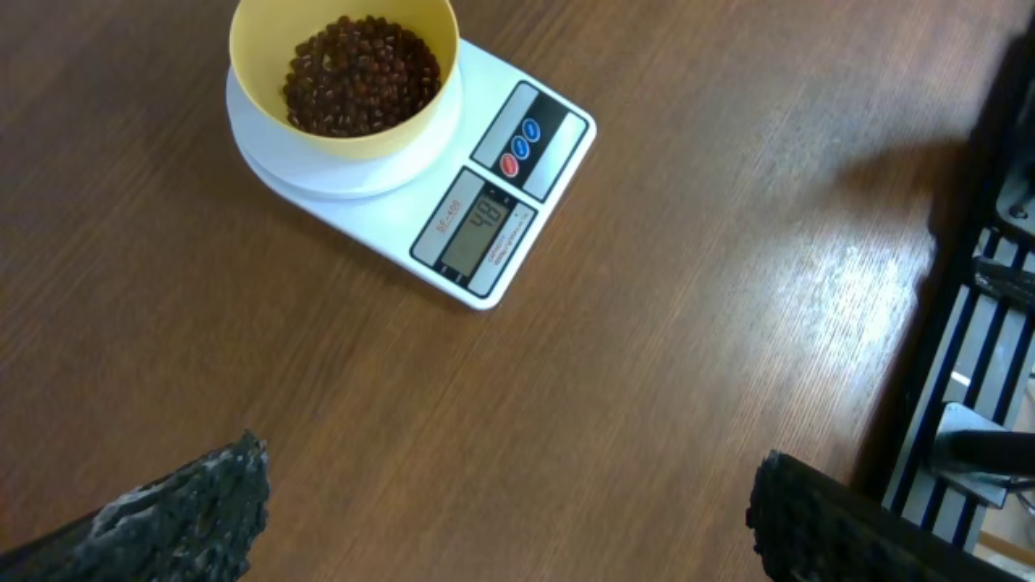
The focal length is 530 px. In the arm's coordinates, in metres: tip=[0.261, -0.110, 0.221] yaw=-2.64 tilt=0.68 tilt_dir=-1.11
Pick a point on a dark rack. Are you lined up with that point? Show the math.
Dark rack: pixel (987, 324)
Where the gripper would land if lowered vertically: (502, 432)
Offset right in the image ≈ 0.316 m
Offset up in the image ≈ 0.072 m
Image right, in the arm's axes = (cos(yaw), sin(yaw)) = (cos(-2.64), sin(-2.64)) = (-0.877, -0.481)
Image up, in the arm's axes = (-sin(yaw), cos(yaw)) = (0.481, -0.877)
Move = offset right × image right + offset up × image up = 0.316 × (-0.877, -0.481) + 0.072 × (0.481, -0.877) = (-0.242, -0.215) m
Target = tip + move = (0.261, -0.110) + (-0.242, -0.215) = (0.019, -0.325) m
Distance to move = √((-0.242)² + (-0.215)²) = 0.324 m
Lined up (within 0.02 m)? 0.324 ≥ 0.02, so no
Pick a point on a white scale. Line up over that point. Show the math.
White scale: pixel (484, 243)
Where the gripper would land if lowered vertically: (502, 432)
Offset right in the image ≈ -0.014 m
Offset up in the image ≈ 0.115 m
Image right, in the arm's axes = (cos(yaw), sin(yaw)) = (cos(-2.64), sin(-2.64)) = (-0.877, -0.481)
Image up, in the arm's axes = (-sin(yaw), cos(yaw)) = (0.481, -0.877)
Move = offset right × image right + offset up × image up = -0.014 × (-0.877, -0.481) + 0.115 × (0.481, -0.877) = (0.068, -0.094) m
Target = tip + move = (0.261, -0.110) + (0.068, -0.094) = (0.329, -0.204) m
Distance to move = √(0.068² + (-0.094)²) = 0.116 m
Already lined up (within 0.02 m)? 0.116 ≥ 0.02, so no
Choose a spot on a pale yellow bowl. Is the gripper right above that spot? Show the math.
Pale yellow bowl: pixel (259, 47)
Where the gripper would land if lowered vertically: (502, 432)
Offset right in the image ≈ -0.139 m
Offset up in the image ≈ 0.208 m
Image right, in the arm's axes = (cos(yaw), sin(yaw)) = (cos(-2.64), sin(-2.64)) = (-0.877, -0.481)
Image up, in the arm's axes = (-sin(yaw), cos(yaw)) = (0.481, -0.877)
Move = offset right × image right + offset up × image up = -0.139 × (-0.877, -0.481) + 0.208 × (0.481, -0.877) = (0.222, -0.116) m
Target = tip + move = (0.261, -0.110) + (0.222, -0.116) = (0.483, -0.226) m
Distance to move = √(0.222² + (-0.116)²) = 0.250 m
Lined up (within 0.02 m)? 0.250 ≥ 0.02, so no
